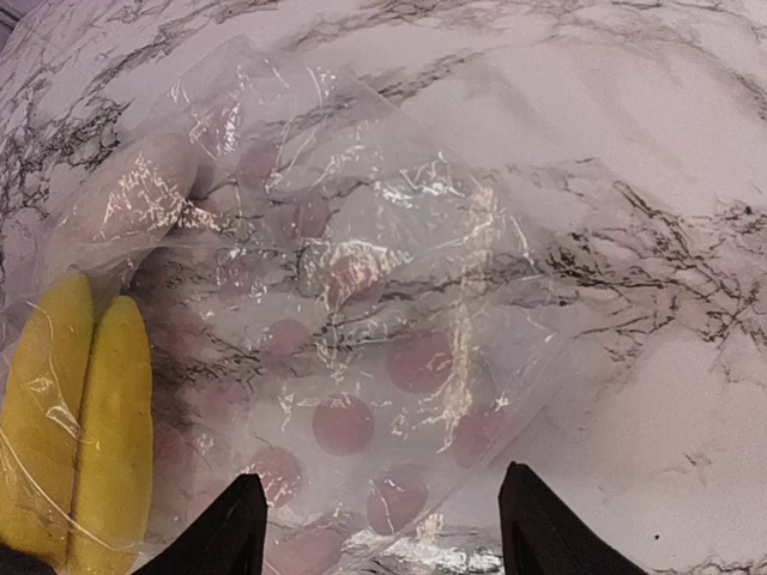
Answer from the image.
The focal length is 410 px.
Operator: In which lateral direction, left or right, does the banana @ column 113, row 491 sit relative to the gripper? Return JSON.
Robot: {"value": "left"}
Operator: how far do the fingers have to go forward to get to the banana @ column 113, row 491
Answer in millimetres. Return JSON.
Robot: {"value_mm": 17}
